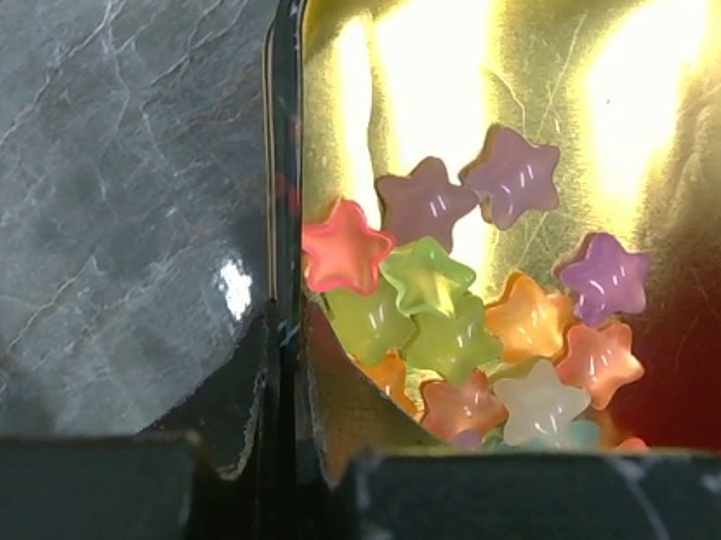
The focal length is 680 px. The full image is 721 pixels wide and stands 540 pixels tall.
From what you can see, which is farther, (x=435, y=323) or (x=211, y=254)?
(x=211, y=254)

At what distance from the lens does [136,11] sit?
0.586 ft

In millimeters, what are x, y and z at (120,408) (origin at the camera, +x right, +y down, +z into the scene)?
(-69, 40, 192)

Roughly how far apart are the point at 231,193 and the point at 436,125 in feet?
0.197

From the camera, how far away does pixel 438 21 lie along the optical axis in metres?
0.158

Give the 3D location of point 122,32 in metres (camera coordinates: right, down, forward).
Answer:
(-0.065, -0.066, 0.179)

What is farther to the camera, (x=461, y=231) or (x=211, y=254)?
(x=211, y=254)

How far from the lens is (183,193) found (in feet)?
0.608

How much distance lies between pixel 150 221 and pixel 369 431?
12.4 centimetres

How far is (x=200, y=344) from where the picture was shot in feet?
0.625

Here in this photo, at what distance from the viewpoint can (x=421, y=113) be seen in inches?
6.34

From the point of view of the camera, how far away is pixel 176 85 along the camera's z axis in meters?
0.182

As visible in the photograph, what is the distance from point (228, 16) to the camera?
7.09 inches

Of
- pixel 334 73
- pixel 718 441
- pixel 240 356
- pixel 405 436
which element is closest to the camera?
pixel 405 436

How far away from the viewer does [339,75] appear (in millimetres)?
156

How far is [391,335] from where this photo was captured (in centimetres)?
16.2

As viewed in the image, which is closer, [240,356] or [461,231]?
[240,356]

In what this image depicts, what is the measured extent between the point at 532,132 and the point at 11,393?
0.522 feet

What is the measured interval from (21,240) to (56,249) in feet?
0.034

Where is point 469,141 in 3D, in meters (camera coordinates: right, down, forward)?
(0.026, -0.031, 0.163)

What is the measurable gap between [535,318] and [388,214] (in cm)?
4.4

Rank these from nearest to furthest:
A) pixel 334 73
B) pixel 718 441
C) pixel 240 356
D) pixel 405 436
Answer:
pixel 405 436 < pixel 240 356 < pixel 334 73 < pixel 718 441

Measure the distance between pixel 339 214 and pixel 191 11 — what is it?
0.074m
